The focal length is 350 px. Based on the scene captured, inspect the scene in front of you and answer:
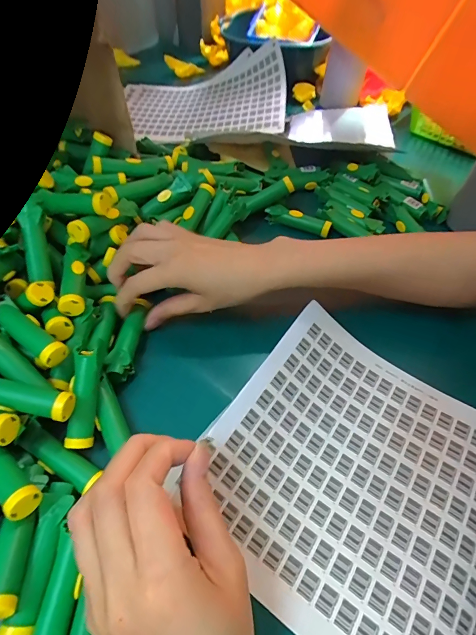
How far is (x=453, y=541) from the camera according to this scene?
0.769 feet

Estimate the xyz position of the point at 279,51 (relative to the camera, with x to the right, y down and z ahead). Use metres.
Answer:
(0.068, -0.433, 0.568)

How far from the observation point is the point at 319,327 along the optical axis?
31.0 cm

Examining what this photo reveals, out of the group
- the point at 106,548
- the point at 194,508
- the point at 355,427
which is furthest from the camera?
the point at 355,427

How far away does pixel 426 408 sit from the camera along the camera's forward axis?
28.9cm

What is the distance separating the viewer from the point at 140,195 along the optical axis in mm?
389

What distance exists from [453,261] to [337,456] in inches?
7.29

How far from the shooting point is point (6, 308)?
10.65 inches

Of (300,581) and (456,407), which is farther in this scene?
(456,407)

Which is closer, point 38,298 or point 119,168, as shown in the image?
point 38,298

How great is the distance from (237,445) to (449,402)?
0.183 m

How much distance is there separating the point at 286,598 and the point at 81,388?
0.631ft

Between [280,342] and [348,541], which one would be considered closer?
[348,541]

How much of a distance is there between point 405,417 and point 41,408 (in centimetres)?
27.4

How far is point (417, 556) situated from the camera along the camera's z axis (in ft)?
0.749

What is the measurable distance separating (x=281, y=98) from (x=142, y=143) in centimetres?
23.0

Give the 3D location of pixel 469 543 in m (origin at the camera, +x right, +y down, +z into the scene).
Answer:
(0.156, 0.152, 0.235)

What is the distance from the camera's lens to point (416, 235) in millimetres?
298

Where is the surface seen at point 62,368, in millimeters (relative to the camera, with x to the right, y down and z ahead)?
(-142, 41, 281)

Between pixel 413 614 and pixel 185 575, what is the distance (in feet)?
0.514

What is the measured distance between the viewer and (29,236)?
0.301 m

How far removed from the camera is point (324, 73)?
59.2 cm

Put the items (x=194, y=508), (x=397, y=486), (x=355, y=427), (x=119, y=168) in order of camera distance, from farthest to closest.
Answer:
(x=119, y=168) → (x=355, y=427) → (x=397, y=486) → (x=194, y=508)
